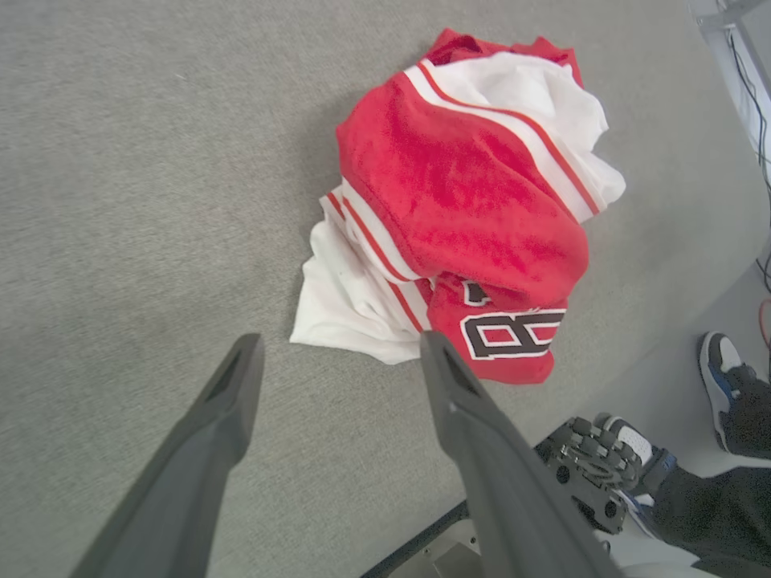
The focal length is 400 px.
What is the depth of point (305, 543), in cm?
22.1
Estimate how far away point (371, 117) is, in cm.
19.0
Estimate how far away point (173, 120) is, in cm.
21.0
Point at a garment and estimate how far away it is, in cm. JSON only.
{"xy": [448, 239], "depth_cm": 17.3}
